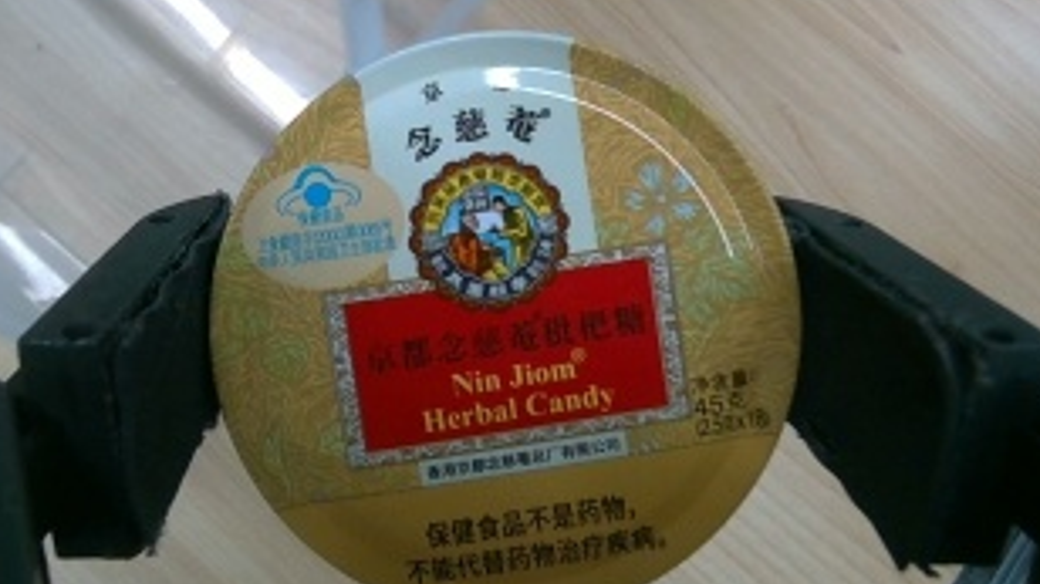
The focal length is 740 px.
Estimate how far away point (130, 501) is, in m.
0.07
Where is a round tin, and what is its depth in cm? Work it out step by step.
Pixel: (504, 329)
Edge pixels: (214, 315), (798, 315)
Size in the image = 798 − 214 = 584 px
Actual size ≈ 6.3 cm
Distance from the camera = focal length × actual size ÷ size in the image = 740 × 6.3 ÷ 584 = 8.0 cm
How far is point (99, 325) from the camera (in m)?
0.07
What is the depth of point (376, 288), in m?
0.08
